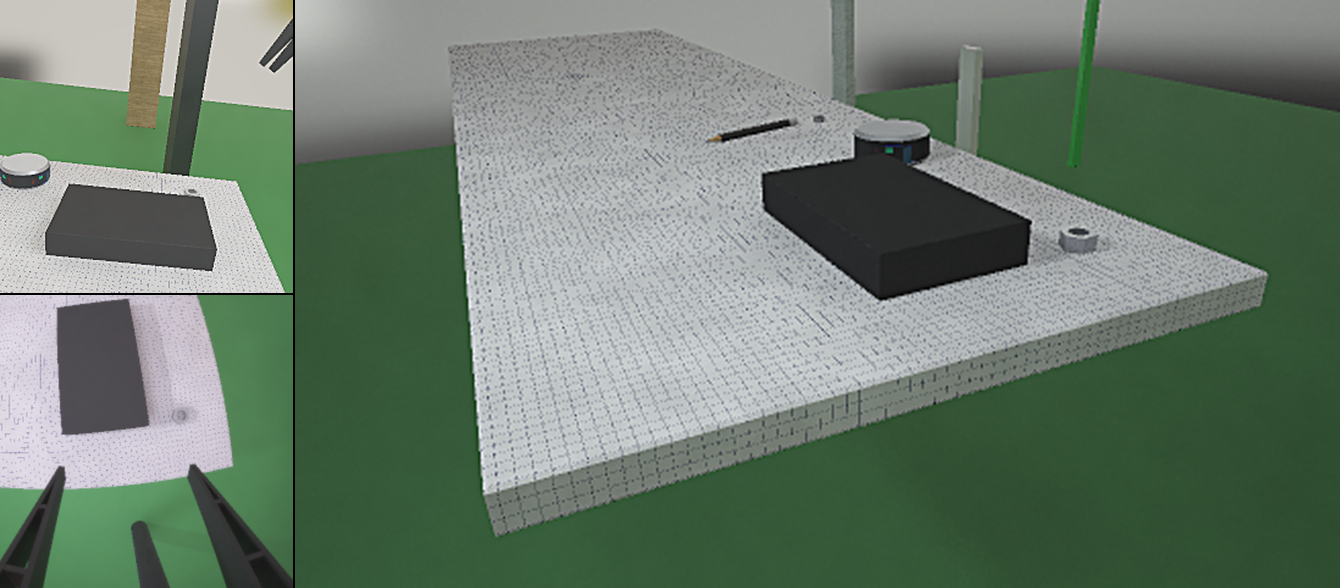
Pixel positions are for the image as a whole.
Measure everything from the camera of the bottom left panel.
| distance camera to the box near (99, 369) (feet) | 1.1 |
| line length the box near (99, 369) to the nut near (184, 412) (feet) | 0.5 |
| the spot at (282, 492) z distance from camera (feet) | 4.5 |
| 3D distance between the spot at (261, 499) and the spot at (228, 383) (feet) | 2.5 |
